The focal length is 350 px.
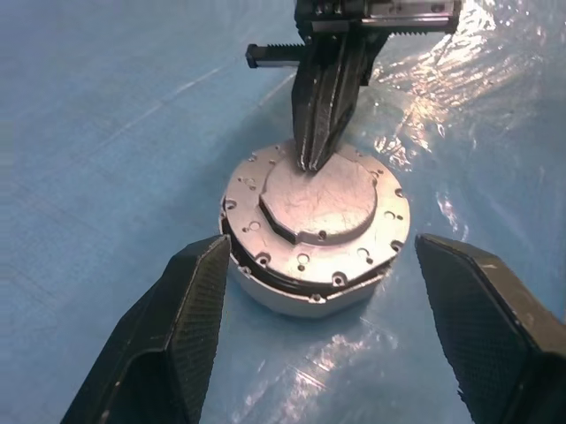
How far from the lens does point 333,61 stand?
0.572 feet

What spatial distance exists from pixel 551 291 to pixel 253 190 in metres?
0.182

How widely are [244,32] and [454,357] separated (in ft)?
1.203

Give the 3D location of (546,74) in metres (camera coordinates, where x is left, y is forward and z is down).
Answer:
(-0.254, 0.336, -0.136)

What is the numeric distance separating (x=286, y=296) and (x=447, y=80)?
27.6 centimetres

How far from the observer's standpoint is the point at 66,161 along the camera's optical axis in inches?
9.57

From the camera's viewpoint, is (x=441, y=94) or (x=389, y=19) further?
(x=441, y=94)

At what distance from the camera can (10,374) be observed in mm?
162

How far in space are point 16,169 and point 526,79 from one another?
0.438 meters

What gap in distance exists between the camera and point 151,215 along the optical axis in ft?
0.718

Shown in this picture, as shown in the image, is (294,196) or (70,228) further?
(70,228)

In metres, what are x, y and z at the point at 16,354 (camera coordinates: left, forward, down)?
(0.131, 0.167, 0.069)

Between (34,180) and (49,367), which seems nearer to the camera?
(49,367)

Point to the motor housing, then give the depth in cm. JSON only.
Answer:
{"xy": [301, 297], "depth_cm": 15.2}

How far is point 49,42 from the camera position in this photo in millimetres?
335

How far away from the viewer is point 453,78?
32.3 cm

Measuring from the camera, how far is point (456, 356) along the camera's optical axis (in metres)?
0.080

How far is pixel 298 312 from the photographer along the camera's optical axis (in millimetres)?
162
